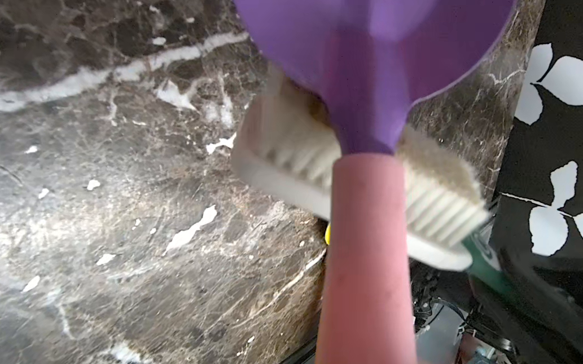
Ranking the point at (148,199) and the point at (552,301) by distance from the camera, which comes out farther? point at (148,199)
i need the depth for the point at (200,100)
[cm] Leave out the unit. 19.4
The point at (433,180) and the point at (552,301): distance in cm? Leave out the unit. 8.3
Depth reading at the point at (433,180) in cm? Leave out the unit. 10.9
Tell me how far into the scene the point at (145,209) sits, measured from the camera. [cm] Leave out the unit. 19.2
